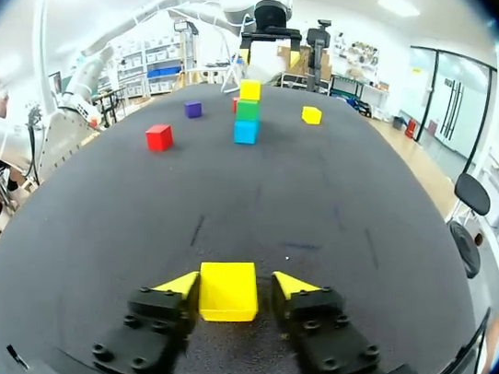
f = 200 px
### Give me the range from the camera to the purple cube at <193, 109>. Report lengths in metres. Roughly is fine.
0.36m or so.

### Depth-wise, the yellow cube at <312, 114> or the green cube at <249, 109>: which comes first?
That's the green cube.

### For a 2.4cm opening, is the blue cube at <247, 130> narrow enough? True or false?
false

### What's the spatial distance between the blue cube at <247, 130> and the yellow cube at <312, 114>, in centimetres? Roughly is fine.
19cm or so.

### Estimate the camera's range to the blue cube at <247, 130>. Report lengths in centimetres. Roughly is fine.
About 27cm from the camera.

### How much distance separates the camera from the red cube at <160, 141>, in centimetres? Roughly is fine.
It's about 25cm away.

